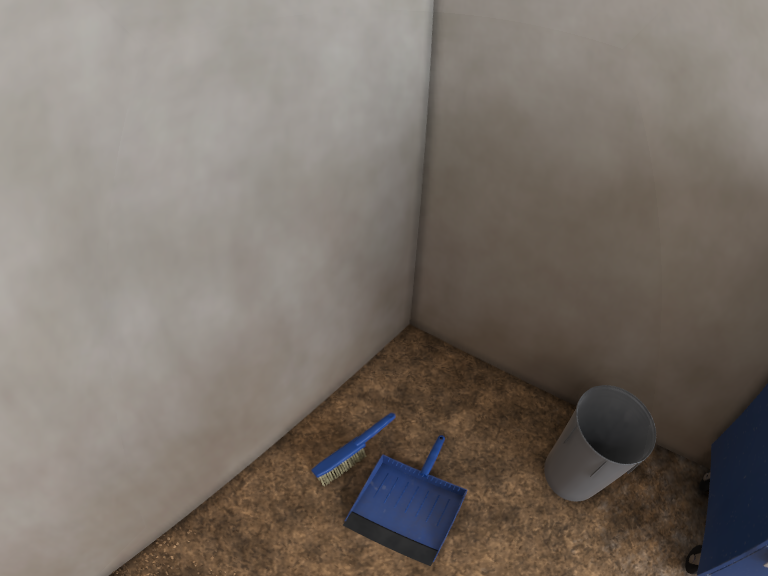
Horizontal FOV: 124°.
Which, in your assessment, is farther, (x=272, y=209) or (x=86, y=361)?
(x=272, y=209)

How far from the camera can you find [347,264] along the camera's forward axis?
89.6 cm

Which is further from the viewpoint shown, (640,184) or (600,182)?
(600,182)

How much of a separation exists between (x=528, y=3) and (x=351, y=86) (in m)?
0.479

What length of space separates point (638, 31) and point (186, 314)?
1079 mm

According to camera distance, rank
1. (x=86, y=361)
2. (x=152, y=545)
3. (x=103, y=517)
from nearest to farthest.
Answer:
(x=86, y=361)
(x=103, y=517)
(x=152, y=545)

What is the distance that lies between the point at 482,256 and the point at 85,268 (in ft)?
3.189

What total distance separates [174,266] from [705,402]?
1.373 meters

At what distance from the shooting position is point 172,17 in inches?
12.70

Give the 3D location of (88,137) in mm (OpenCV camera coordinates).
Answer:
(-380, -194, 313)

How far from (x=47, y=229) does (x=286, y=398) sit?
2.357 feet

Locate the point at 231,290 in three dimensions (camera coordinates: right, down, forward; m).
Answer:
(-0.287, 0.005, 0.624)

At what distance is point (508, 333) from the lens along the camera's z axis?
1.094 m

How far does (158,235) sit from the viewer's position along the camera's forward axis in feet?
1.513

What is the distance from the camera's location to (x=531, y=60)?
2.190ft

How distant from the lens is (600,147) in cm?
67.1

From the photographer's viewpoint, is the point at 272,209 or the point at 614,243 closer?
the point at 272,209

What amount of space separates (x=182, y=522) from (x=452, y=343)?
3.500 feet

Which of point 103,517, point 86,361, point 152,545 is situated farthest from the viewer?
point 152,545

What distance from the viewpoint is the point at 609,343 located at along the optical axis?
872mm

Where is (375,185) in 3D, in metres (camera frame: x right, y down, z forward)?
(-0.021, -0.256, 0.860)

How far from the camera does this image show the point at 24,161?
0.818ft

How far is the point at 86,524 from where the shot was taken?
1.443 ft
